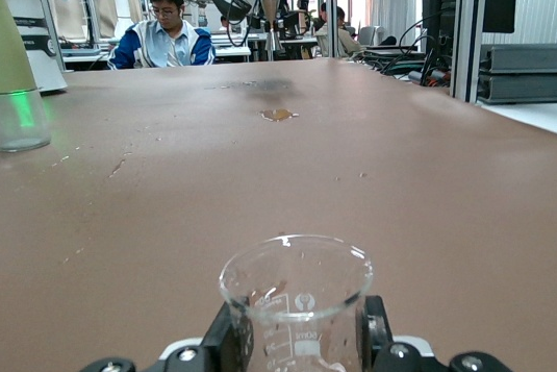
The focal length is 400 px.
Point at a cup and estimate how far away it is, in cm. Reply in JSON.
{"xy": [293, 290], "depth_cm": 15.8}
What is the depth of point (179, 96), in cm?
100.6
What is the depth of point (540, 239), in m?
0.323
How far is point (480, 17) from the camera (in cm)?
74.5
